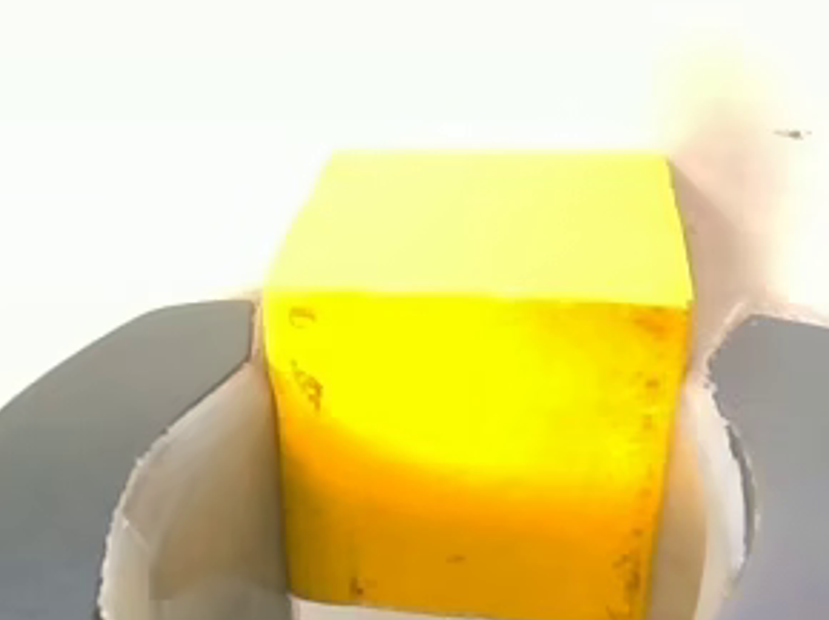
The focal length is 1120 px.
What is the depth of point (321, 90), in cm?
13.7
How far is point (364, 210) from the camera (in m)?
0.118
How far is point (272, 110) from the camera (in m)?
0.140
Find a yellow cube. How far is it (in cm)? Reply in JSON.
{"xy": [473, 315], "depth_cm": 10.0}
